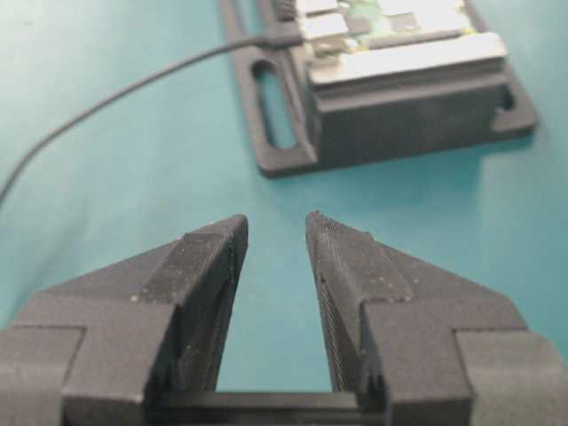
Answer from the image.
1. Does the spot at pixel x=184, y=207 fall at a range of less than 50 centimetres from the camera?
yes
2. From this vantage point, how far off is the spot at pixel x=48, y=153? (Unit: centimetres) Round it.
about 31 centimetres
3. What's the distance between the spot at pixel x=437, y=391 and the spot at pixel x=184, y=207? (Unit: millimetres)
about 232 millimetres
